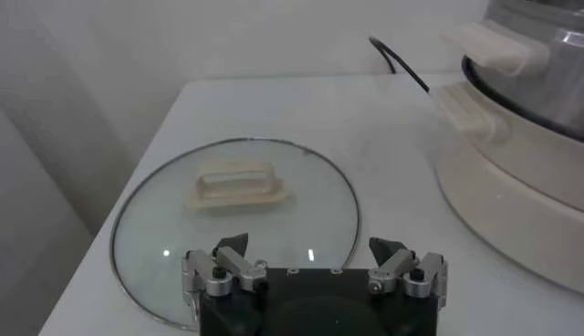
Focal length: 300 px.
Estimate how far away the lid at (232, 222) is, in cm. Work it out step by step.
Physical size ~ 27.8 cm
Edge pixels: (114, 271), (344, 177)
Apparent size = sqrt((344 - 114)**2 + (271 - 177)**2) = 248 px
Depth = focal length * physical size / apparent size = 300 * 27.8 / 248 = 33.6 cm
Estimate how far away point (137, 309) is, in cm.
26.7
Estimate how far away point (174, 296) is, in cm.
27.4
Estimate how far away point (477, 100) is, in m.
0.274
